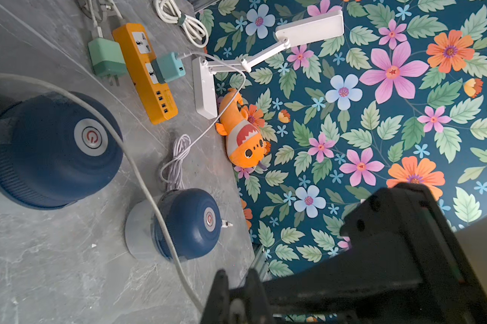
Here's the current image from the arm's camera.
The larger-looking navy grinder at [49, 150] sits on which side of the fingers, left or right? Answer: Left.
Is the larger-looking navy grinder at [49, 150] still farther away than 5 cm along the line the tool tip is pointing? Answer: Yep.
In the wrist camera, up or down from the end effector centerline, how far is the larger-looking navy grinder at [49, 150] (centimeters)? Answer: 0.3 cm up.
